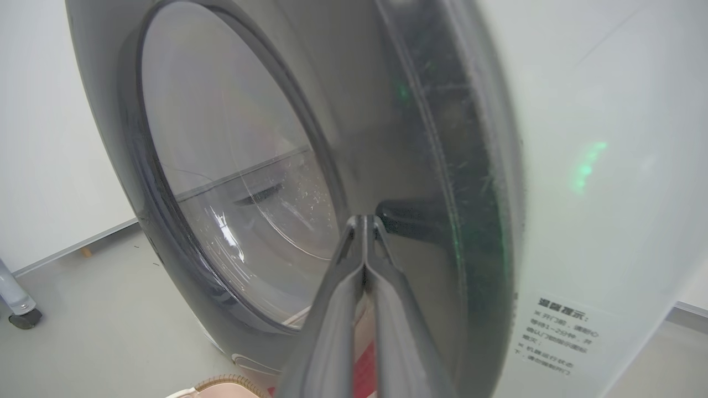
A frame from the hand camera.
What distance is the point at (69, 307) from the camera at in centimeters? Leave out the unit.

66.2

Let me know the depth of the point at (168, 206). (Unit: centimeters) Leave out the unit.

31.1

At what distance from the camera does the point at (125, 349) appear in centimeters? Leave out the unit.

56.4

